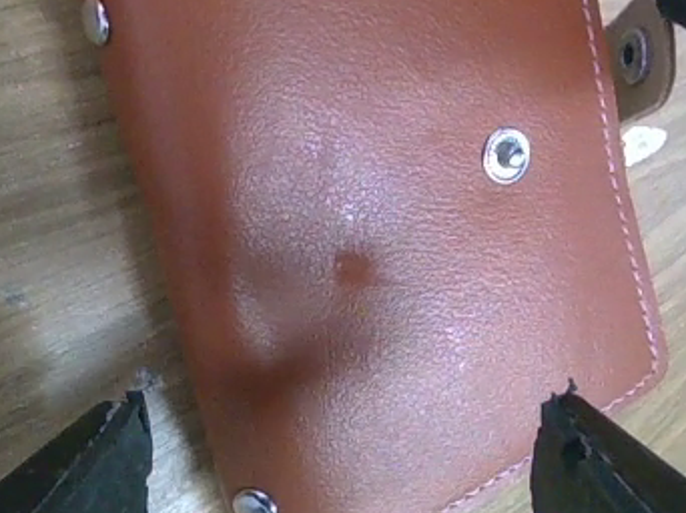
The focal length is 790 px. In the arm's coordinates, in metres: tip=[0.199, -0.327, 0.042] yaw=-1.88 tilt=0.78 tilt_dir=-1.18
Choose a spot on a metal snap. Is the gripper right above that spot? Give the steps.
Metal snap: at (508, 153)
Spot straight below the gripper: (263, 415)
Offset right in the image ≈ 0.039 m
Offset up in the image ≈ 0.037 m
Image right, in the arm's axes = (cos(yaw), sin(yaw)) = (cos(-1.88), sin(-1.88)) = (-0.304, -0.953)
Image up, in the arm's axes = (-sin(yaw), cos(yaw)) = (0.953, -0.304)
Move = offset right × image right + offset up × image up = 0.039 × (-0.304, -0.953) + 0.037 × (0.953, -0.304) = (0.023, -0.048) m
Goal = tip + move = (0.199, -0.327) + (0.023, -0.048) = (0.222, -0.375) m
Distance to move = √(0.023² + (-0.048)²) = 0.053 m
Lined up (within 0.02 m)? 0.053 ≥ 0.02, so no
